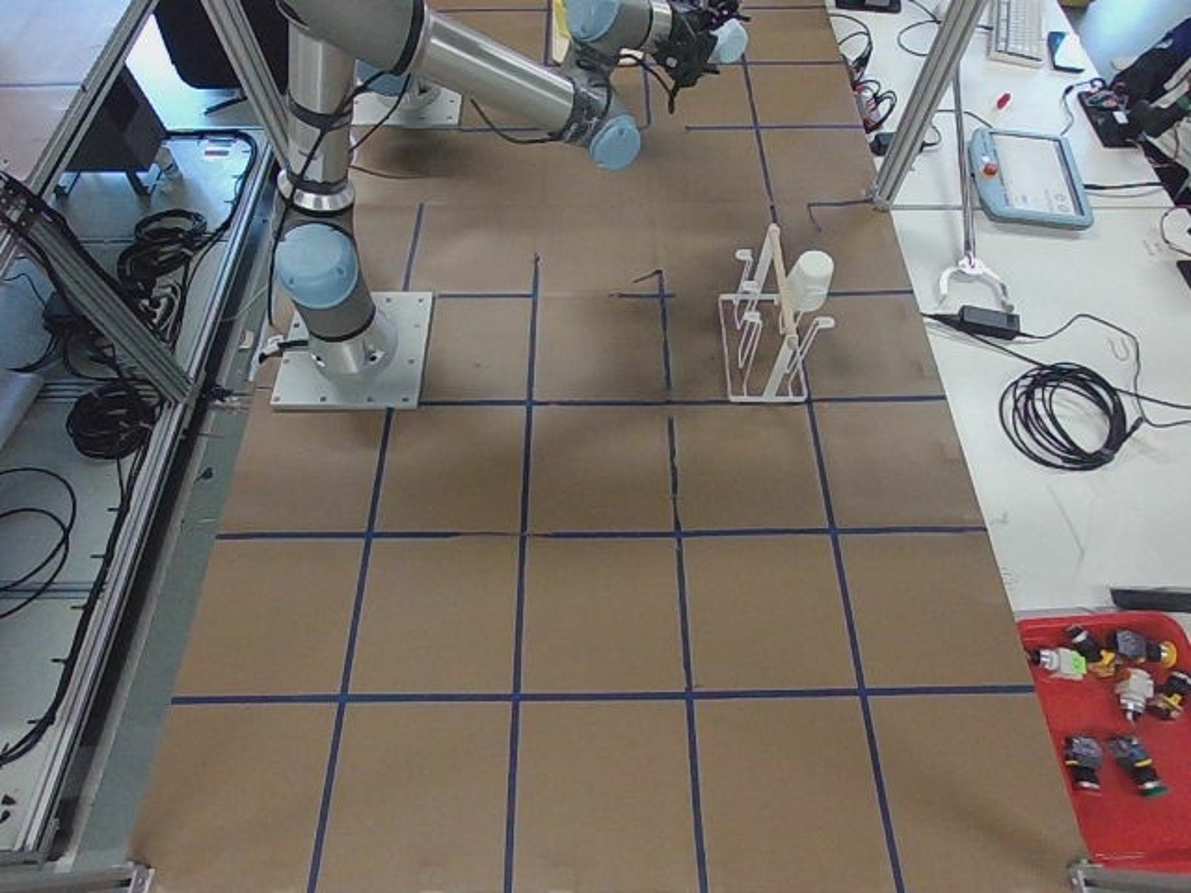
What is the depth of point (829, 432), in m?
1.148
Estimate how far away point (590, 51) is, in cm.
100.4
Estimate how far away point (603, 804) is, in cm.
87.9
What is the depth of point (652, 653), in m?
0.973
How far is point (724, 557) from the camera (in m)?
1.044
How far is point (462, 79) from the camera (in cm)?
84.2
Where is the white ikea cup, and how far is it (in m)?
(810, 279), 1.120 m
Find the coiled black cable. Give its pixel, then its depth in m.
(1065, 415), 1.242 m
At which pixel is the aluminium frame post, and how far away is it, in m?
(953, 39), 1.102 m
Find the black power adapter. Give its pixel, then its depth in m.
(981, 320), 1.334 m
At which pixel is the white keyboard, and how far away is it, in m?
(1022, 39), 1.766 m
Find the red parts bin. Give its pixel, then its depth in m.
(1119, 825), 0.921 m
